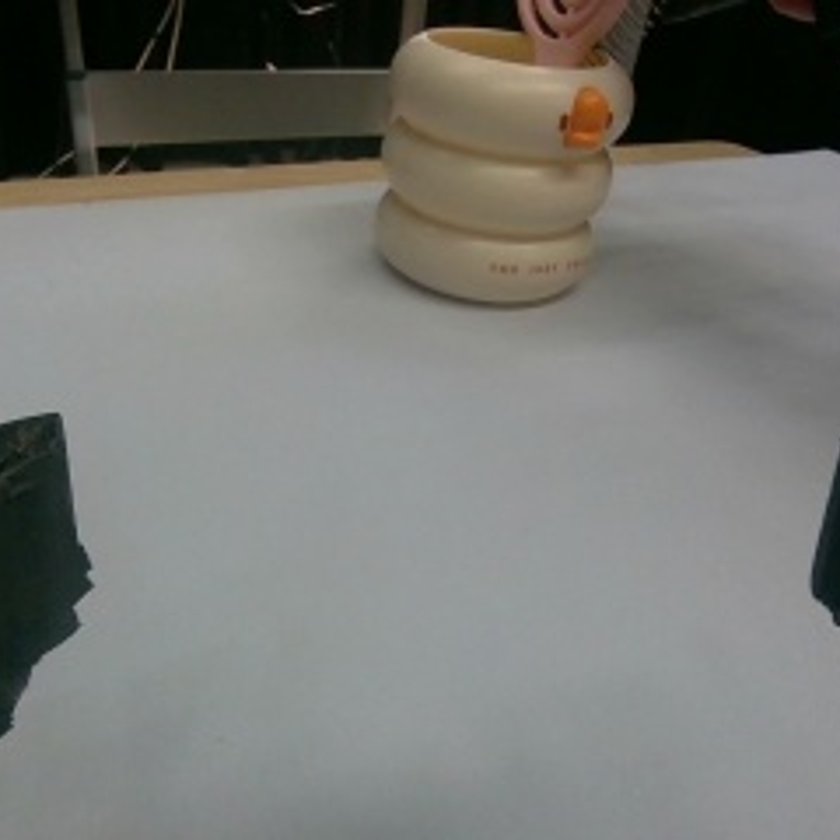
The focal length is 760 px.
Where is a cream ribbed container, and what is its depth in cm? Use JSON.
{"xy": [505, 127], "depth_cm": 29.0}
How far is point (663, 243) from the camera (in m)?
0.424
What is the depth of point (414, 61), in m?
0.304
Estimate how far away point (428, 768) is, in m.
0.161
